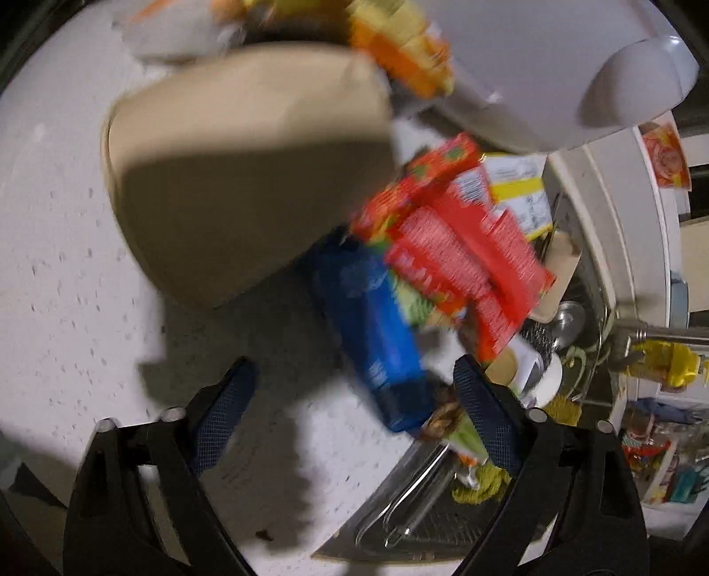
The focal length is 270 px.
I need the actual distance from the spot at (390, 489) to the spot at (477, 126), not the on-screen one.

25.5 centimeters.

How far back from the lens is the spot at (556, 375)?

30.4 centimeters.

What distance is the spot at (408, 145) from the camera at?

16.2 centimeters.

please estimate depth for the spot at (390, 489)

15.9 centimeters.

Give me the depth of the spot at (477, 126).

13.6 centimeters.

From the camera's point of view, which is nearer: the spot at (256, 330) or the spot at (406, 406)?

The spot at (406, 406).

